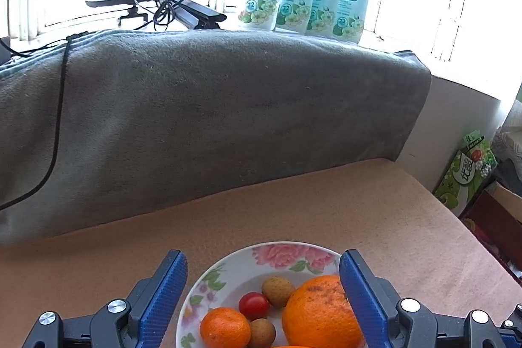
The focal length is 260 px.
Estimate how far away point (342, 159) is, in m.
0.38
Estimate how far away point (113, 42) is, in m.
0.16
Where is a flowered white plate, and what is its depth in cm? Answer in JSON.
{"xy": [241, 273], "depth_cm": 22.1}
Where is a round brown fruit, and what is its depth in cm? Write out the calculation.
Pixel: (276, 288)
Edge pixels: (269, 302), (284, 277)
Size in pixels = √((284 − 269)² + (302 − 277)²) = 29 px
Physical size ≈ 2.5 cm
Distance from the camera = focal length × physical size ÷ size in pixels = 260 × 2.5 ÷ 29 = 22.4 cm
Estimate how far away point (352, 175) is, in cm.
37.8
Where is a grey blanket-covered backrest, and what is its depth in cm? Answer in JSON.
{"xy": [168, 118], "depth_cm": 20.4}
